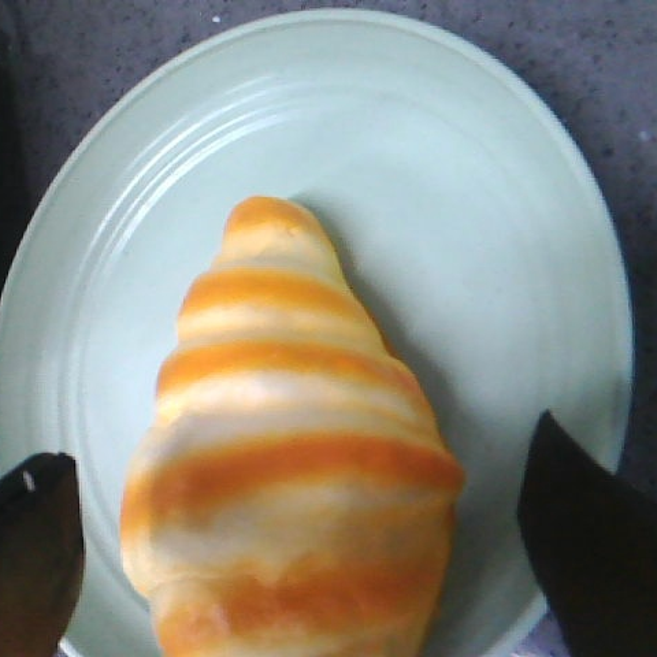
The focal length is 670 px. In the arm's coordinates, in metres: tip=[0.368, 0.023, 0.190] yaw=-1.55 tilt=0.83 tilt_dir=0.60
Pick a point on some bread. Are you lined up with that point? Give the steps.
Bread: pixel (294, 482)
Where the gripper would land, going straight down: (332, 499)
Error right in the picture ≈ -0.006 m
Error up in the picture ≈ 0.003 m
Picture right, in the arm's axes = (cos(yaw), sin(yaw)) = (cos(-1.55), sin(-1.55)) = (0.021, -1.000)
Picture up, in the arm's axes = (-sin(yaw), cos(yaw)) = (1.000, 0.021)
Move = error right × picture right + error up × picture up = -0.006 × (0.021, -1.000) + 0.003 × (1.000, 0.021) = (0.003, 0.006) m
New position = tip + move = (0.368, 0.023) + (0.003, 0.006) = (0.371, 0.029) m
Length of the move = √(0.003² + 0.006²) = 0.007 m
Lined up (within 0.02 m)? 0.007 < 0.02, so yes
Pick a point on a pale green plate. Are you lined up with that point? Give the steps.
Pale green plate: pixel (456, 197)
Where the gripper would land, going straight down: (332, 499)
Error right in the picture ≈ 0.015 m
Error up in the picture ≈ 0.080 m
Picture right, in the arm's axes = (cos(yaw), sin(yaw)) = (cos(-1.55), sin(-1.55)) = (0.021, -1.000)
Picture up, in the arm's axes = (-sin(yaw), cos(yaw)) = (1.000, 0.021)
Move = error right × picture right + error up × picture up = 0.015 × (0.021, -1.000) + 0.080 × (1.000, 0.021) = (0.080, -0.013) m
New position = tip + move = (0.368, 0.023) + (0.080, -0.013) = (0.448, 0.010) m
Length of the move = √(0.080² + (-0.013)²) = 0.081 m
Lined up (within 0.02 m)? 0.081 ≥ 0.02, so no
